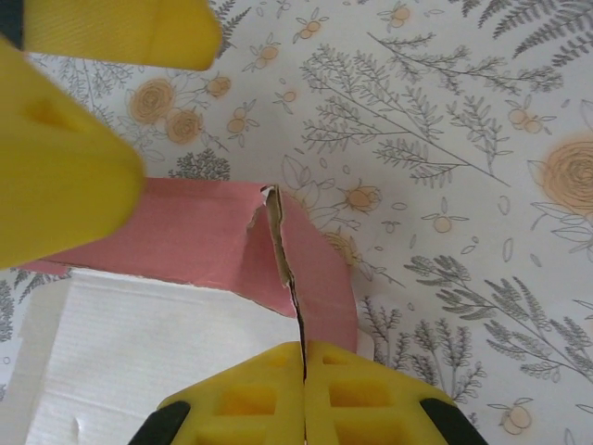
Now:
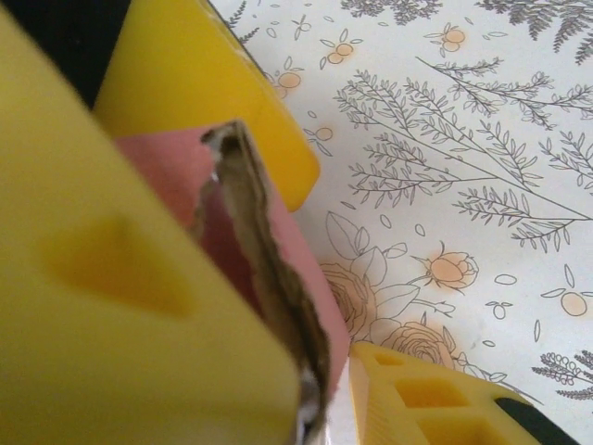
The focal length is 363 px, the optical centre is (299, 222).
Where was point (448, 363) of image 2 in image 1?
[349, 260]
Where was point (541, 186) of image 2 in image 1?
[440, 139]
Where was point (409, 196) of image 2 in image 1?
[342, 144]
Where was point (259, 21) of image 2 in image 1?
[252, 2]
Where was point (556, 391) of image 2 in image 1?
[416, 280]
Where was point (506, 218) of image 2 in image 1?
[409, 162]
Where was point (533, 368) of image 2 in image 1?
[404, 265]
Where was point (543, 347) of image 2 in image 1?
[414, 252]
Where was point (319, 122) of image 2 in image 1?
[286, 87]
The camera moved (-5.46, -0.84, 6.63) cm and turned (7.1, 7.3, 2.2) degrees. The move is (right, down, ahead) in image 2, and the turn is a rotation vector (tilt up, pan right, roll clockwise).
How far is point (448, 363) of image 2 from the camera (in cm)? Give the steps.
In image 1: (349, 260)
Lens distortion: small
With the camera's turn undone = (349, 260) rotated by (-7.1, -7.3, -2.2) degrees = (305, 305)
Parallax in x = 305 - 448 = -143 px
Pixels from centre = 305 - 299 = 6 px
Depth = (focal length · move right - pixels from centre · move ahead) / parallax = (363 · (-5.46) - 6 · 6.63) / (-143) = (-1981.98 - 39.78) / (-143) = -2021.76 / (-143) = 14.1 cm
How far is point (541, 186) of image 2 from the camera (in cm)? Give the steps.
In image 1: (440, 139)
Lens distortion: small
With the camera's turn undone = (440, 139) rotated by (-7.1, -7.3, -2.2) degrees = (384, 183)
Parallax in x = 384 - 541 = -157 px
Pixels from centre = 384 - 299 = 85 px
Depth = (focal length · move right - pixels from centre · move ahead) / parallax = (363 · (-5.46) - 85 · 6.63) / (-157) = (-1981.98 - 563.55) / (-157) = -2545.53 / (-157) = 16.2 cm
